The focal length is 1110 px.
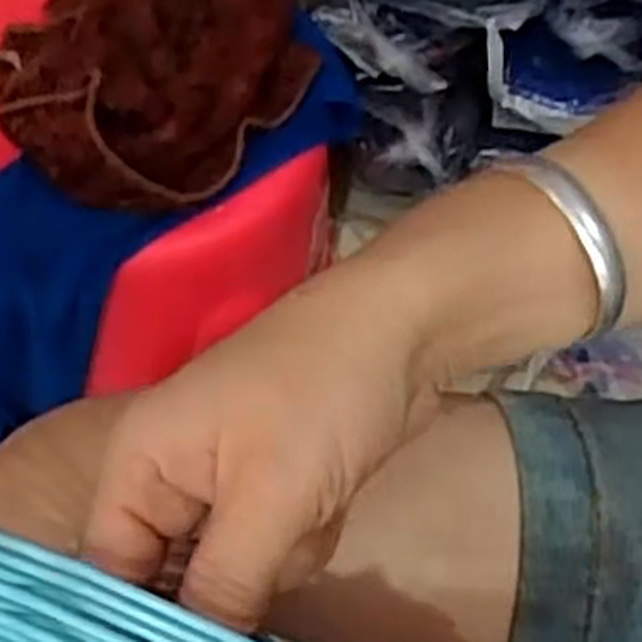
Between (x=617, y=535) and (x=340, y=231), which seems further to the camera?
(x=340, y=231)

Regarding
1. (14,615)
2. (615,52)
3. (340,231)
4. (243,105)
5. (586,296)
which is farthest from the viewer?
(340,231)

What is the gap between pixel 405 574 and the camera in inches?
13.57

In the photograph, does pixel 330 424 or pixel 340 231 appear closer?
pixel 330 424

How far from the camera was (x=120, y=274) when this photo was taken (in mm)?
625

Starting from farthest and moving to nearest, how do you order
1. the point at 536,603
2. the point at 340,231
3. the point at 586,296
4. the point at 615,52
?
the point at 340,231 → the point at 615,52 → the point at 536,603 → the point at 586,296

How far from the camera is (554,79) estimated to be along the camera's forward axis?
881 mm

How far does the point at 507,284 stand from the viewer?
0.989 feet

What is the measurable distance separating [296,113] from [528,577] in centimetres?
38.6

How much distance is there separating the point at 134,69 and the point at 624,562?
15.59 inches

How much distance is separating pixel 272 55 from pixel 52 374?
22.9 cm

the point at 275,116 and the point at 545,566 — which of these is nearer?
the point at 545,566

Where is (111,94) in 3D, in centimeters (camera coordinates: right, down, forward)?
(-11.3, -12.2, 60.2)

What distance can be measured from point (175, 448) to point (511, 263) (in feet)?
0.333

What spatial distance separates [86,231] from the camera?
1.990 feet

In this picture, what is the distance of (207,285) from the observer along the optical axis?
661 millimetres

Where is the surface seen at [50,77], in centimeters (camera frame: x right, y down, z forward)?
(-14.7, -13.2, 60.4)

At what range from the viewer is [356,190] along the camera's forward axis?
0.949 metres

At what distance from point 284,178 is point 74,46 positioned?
14.1cm

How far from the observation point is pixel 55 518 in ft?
1.097

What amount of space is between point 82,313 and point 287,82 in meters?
0.184

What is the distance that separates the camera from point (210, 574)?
0.902ft

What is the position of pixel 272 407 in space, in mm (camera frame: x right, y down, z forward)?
(-12, 21, 273)
